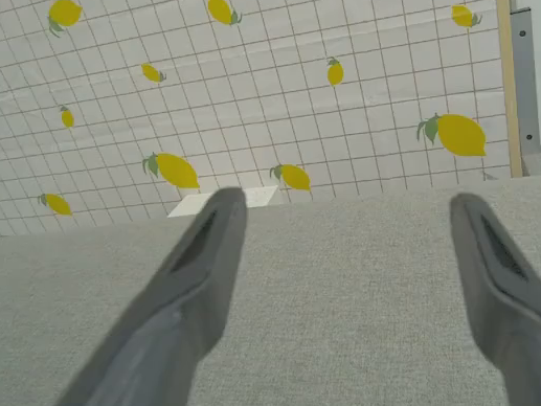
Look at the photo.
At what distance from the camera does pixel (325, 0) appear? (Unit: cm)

Around 84.0 centimetres

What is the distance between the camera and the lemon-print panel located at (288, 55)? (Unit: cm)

Around 90.9 centimetres

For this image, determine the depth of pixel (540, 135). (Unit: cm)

Around 101.4 centimetres

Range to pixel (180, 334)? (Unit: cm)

Around 8.1 centimetres

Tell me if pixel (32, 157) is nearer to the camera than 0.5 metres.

No

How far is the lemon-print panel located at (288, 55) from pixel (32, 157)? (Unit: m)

Around 0.647 metres

